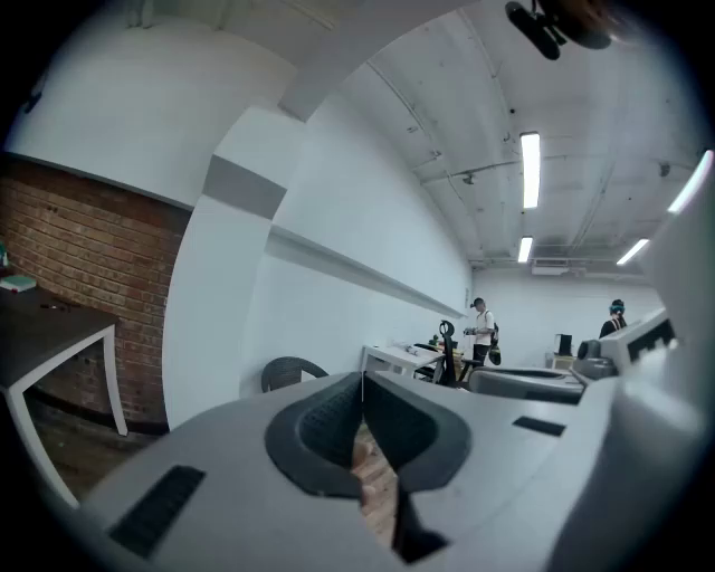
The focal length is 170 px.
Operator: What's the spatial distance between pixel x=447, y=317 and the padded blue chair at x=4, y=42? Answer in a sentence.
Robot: I don't see the padded blue chair anywhere in the frame.
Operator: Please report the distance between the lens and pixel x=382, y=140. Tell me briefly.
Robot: Around 5.5 ft.
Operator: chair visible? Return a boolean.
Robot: True
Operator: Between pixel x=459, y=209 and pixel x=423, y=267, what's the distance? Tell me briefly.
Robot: ~5.2 ft
